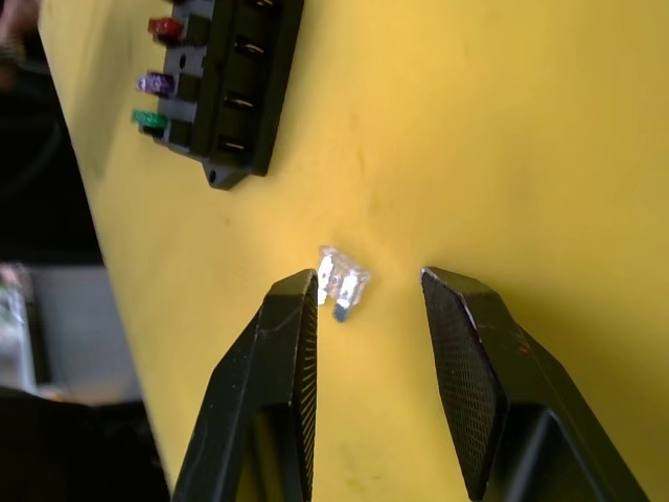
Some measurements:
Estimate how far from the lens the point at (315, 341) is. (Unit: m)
0.084 m
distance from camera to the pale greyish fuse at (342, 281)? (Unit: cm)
12.0 cm
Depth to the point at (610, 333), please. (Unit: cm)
7.7 cm
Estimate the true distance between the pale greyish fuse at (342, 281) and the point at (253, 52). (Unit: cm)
8.2 cm
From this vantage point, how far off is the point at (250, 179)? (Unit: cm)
16.1 cm
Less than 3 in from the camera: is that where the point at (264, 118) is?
No
